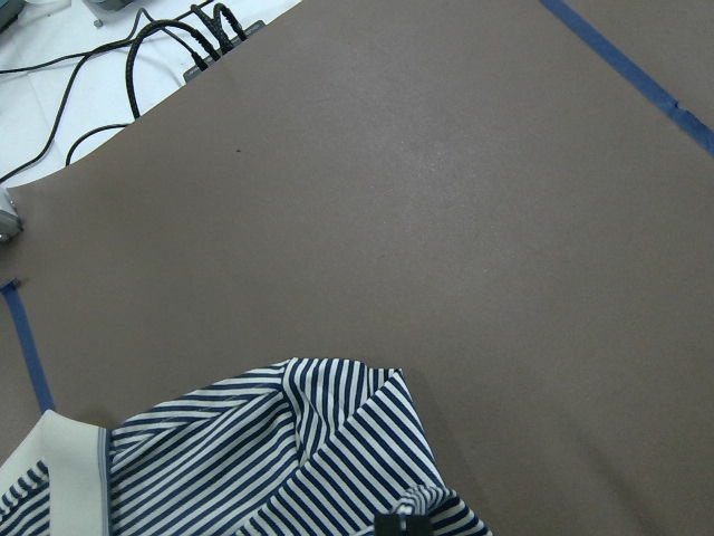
**Is the point at (193, 248) nearer to the camera than the point at (145, 78), or the other way round?**
The point at (193, 248)

**I'm trying to figure out if the point at (80, 240) or the point at (384, 254) is closer to the camera. Which?**
The point at (384, 254)

**What depth does the camera see the point at (549, 127) at?**
296 millimeters

**Is the point at (561, 88) less than 500 millimeters from the camera?**
Yes

